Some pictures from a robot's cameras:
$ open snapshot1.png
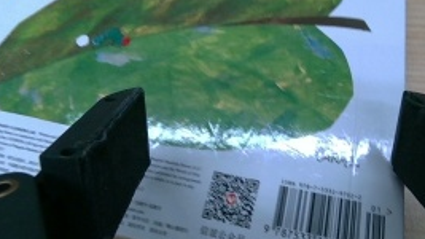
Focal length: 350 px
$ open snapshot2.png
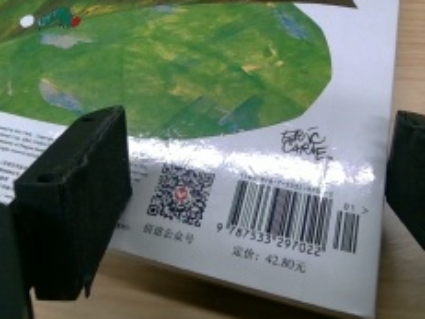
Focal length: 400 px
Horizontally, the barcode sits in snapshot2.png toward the right.
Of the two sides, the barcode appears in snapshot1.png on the right.
